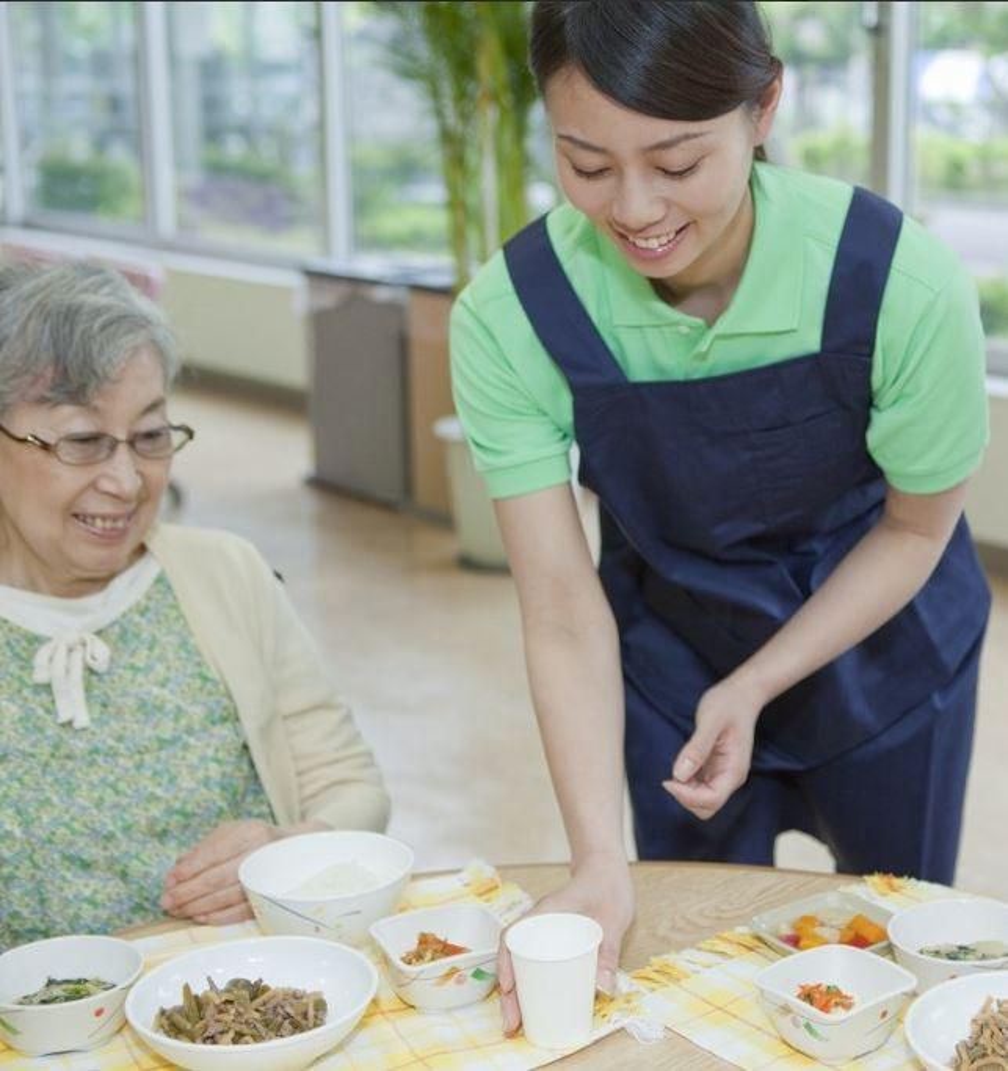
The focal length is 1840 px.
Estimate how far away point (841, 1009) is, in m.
1.411
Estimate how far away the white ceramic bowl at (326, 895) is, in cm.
167.0
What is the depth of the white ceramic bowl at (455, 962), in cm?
147.9
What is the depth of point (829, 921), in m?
1.602
